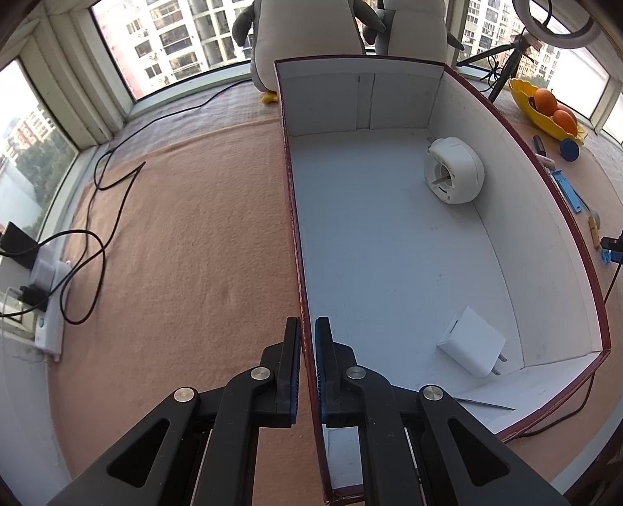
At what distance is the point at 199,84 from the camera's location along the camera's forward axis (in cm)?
36.2

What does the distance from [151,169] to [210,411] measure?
332 mm

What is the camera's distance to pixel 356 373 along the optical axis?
0.08 metres

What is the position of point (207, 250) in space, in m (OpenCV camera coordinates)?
(-0.095, -0.003, 0.214)

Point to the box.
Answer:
(299, 242)

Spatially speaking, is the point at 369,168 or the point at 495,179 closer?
the point at 495,179

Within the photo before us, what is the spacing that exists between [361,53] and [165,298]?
1.332 ft

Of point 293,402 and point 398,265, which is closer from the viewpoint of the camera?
point 293,402

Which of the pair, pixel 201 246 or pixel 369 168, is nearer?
pixel 201 246

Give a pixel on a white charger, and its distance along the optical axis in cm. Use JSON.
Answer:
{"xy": [472, 342], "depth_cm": 14.2}

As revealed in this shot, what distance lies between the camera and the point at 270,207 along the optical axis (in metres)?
0.23

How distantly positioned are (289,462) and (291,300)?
130 mm

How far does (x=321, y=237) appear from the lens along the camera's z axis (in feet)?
0.69

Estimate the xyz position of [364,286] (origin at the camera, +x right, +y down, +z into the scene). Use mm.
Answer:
(41, 26, 190)

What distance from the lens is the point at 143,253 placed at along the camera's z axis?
0.22 m

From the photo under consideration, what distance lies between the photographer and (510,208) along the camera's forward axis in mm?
163

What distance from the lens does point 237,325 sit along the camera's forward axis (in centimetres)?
18.3

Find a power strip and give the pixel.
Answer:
[50,326]

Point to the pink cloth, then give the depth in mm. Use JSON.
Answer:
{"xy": [183, 242], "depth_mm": 220}

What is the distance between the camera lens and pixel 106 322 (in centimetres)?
18.6

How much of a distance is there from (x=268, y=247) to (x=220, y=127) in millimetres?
218
